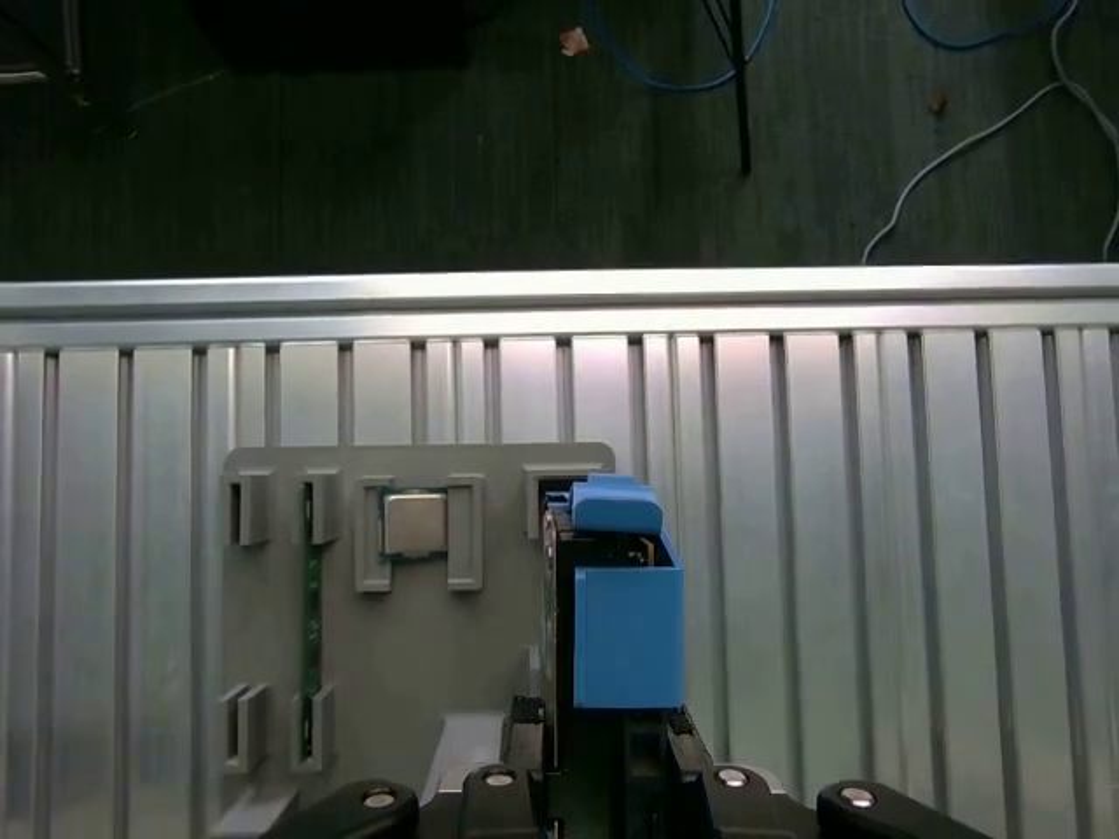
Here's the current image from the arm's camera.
Which way the chip moves to reach the disk, left or right in the image: right.
Relative to the chip at (417, 521), the plate at (457, 645) is, in the camera's directions, 20 mm right, 65 mm down and 6 mm forward.
Moving the disk over to the green strip requires a horizontal shift in the frame to the left.
toward the disk, the camera-relative depth direction for the plate at (457, 645): closer
With the green strip as reference, camera depth of the disk: closer.
